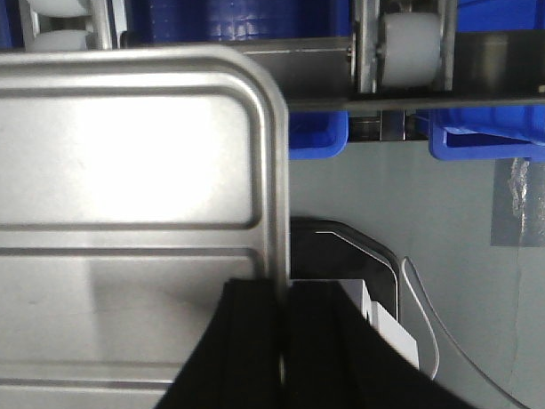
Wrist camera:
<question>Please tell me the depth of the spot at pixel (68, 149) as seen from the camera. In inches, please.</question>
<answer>Its depth is about 4.9 in.</answer>
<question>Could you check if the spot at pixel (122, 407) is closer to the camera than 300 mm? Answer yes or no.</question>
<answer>yes</answer>
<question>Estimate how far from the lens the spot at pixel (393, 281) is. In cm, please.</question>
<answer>Its depth is about 82.2 cm.</answer>
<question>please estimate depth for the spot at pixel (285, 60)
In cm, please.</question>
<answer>The depth is 19.5 cm.</answer>
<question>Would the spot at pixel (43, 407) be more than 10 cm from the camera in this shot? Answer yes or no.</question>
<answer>yes</answer>
